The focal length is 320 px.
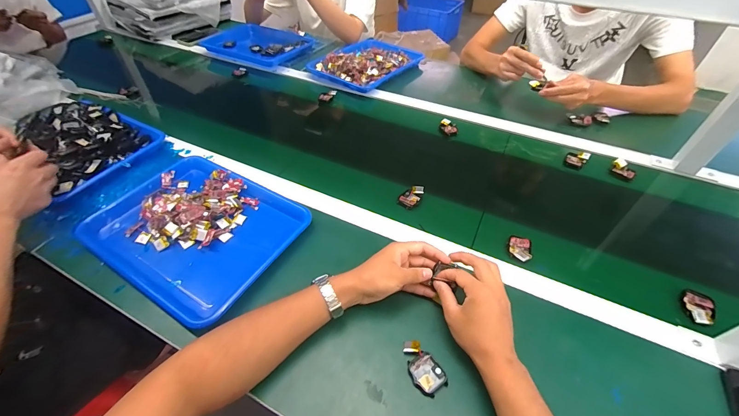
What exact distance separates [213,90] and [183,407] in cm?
142.3

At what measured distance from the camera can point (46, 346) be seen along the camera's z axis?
0.592 m

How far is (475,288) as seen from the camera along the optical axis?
0.393 meters

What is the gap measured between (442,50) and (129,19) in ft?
5.749

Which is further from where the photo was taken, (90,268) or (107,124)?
(107,124)

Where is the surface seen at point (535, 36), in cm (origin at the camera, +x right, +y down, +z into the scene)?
(50.0, -51.7, 97.2)

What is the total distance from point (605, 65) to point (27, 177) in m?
1.345

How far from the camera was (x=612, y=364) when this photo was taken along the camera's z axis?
40.0 cm

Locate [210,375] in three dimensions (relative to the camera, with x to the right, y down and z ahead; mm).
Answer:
(-173, 183, 351)

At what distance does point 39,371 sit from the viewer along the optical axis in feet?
1.962

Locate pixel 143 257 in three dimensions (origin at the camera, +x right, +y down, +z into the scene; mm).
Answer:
(-368, 80, 525)

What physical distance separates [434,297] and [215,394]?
0.294m

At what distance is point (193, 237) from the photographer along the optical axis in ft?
1.732

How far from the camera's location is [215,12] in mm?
1218

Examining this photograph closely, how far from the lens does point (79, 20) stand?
4.917 ft

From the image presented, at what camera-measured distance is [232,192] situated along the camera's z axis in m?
0.597

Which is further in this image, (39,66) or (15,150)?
(39,66)

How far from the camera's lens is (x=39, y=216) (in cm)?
55.2

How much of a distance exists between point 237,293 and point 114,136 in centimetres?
50.3

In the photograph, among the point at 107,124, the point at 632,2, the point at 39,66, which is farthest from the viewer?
the point at 39,66

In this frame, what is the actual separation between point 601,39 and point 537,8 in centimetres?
19.3

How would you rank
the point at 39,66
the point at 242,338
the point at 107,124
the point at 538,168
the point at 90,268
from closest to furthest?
the point at 242,338, the point at 90,268, the point at 107,124, the point at 39,66, the point at 538,168
